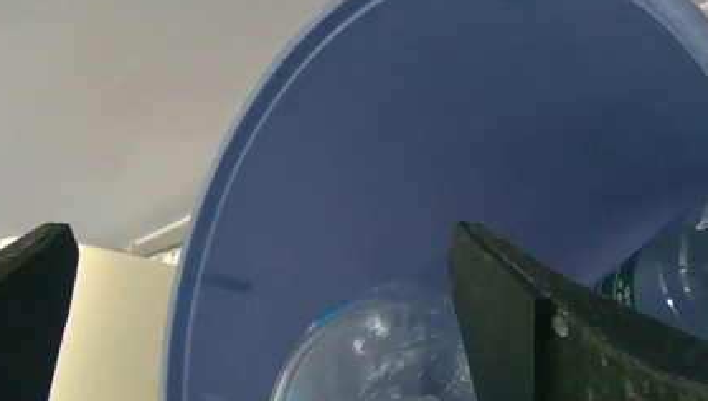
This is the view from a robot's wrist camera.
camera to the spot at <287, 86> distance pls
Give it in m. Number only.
0.304
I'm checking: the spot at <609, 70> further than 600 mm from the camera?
no
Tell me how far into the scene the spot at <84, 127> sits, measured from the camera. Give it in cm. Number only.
68.3
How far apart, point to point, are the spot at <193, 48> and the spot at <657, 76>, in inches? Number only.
14.9
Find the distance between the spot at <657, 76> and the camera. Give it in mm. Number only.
245
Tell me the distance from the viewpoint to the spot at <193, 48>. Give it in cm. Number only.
54.0
